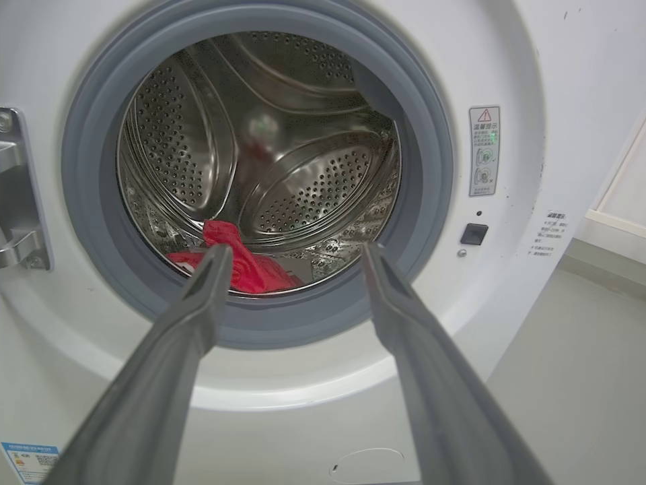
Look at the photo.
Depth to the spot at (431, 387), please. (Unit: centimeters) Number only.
6.4

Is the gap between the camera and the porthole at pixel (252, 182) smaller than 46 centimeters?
no

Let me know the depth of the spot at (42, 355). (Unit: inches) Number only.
12.5

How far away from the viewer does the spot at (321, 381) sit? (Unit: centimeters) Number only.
42.1

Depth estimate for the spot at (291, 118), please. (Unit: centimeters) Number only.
62.5

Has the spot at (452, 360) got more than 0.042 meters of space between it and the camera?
yes

